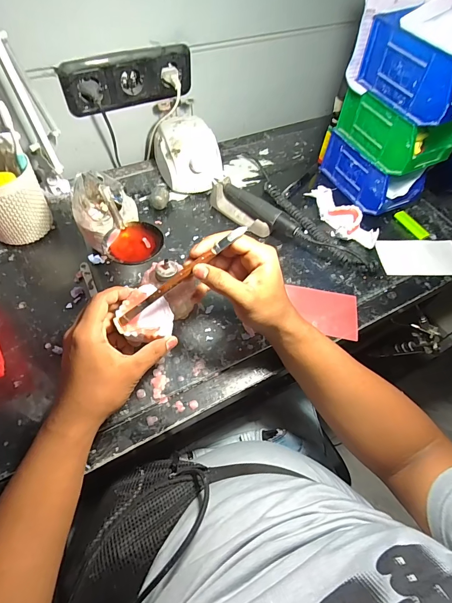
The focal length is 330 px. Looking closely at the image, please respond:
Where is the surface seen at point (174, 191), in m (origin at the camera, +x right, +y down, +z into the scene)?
(-0.093, -0.200, 0.595)

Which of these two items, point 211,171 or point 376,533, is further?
point 211,171

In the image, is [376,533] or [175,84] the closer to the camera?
[376,533]

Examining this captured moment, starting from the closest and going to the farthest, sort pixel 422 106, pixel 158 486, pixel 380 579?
pixel 380 579
pixel 158 486
pixel 422 106

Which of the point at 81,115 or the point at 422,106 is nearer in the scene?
the point at 422,106

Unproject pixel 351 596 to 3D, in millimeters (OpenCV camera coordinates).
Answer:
(90, 212, 236)

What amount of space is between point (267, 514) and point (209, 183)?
49.9 cm

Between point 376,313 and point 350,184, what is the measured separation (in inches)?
10.36

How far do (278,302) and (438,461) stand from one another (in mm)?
259

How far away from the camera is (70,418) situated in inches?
12.28

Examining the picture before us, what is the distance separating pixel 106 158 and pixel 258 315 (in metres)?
0.473

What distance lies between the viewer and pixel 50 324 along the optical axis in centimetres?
44.2

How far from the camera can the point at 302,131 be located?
73.3 centimetres

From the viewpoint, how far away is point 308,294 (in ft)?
1.603

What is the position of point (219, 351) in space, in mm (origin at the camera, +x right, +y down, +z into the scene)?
(-9, 66, 437)

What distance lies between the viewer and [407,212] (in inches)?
23.71

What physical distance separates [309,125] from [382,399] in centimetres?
63.6

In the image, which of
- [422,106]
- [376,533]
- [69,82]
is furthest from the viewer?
[69,82]

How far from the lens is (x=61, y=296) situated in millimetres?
463

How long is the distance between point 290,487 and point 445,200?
87.5 cm

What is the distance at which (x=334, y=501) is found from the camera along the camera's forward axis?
0.353 meters

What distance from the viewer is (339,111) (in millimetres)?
587

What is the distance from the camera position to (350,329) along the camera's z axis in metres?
0.466
